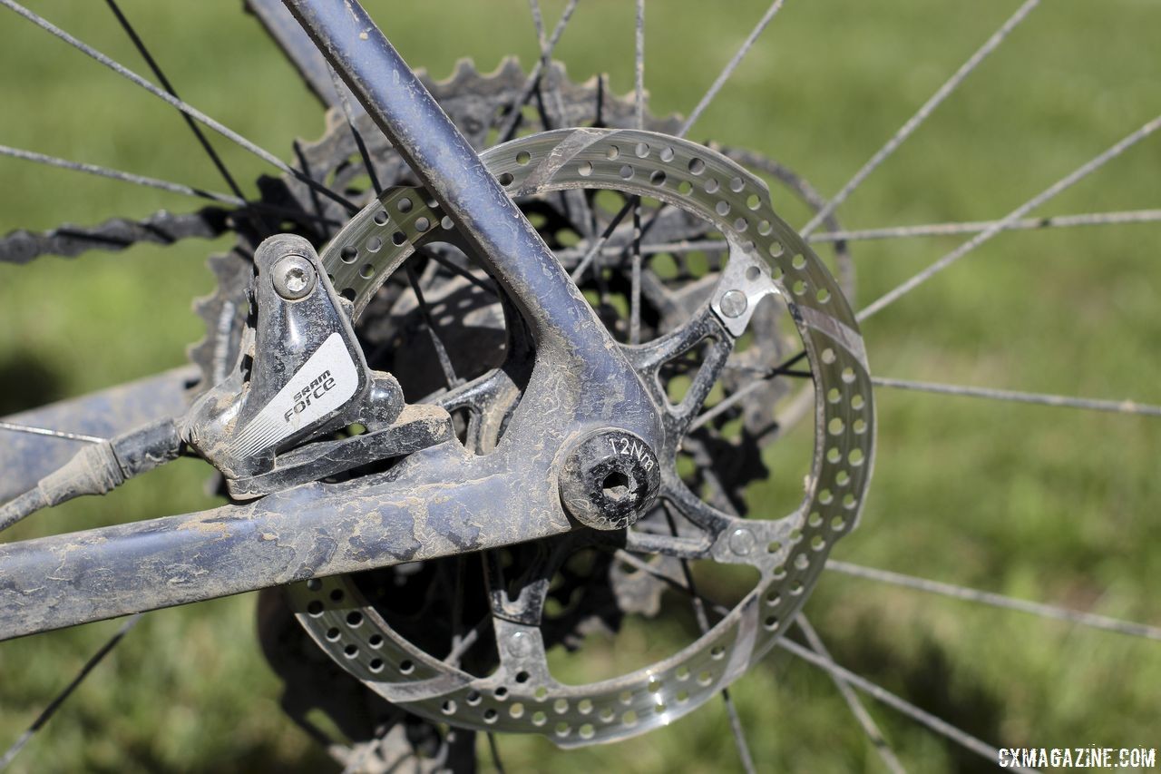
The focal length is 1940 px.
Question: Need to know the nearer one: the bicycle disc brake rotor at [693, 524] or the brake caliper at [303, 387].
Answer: The brake caliper

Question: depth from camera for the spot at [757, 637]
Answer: 54.6 centimeters

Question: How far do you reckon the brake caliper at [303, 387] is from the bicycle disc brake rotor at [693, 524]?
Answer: 12.8 centimeters

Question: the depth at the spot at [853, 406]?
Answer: 53.7 centimeters

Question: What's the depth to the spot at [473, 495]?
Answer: 48.9 centimeters

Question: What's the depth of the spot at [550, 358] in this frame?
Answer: 49.2 centimeters

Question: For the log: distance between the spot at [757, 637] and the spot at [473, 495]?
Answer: 10.5 centimeters

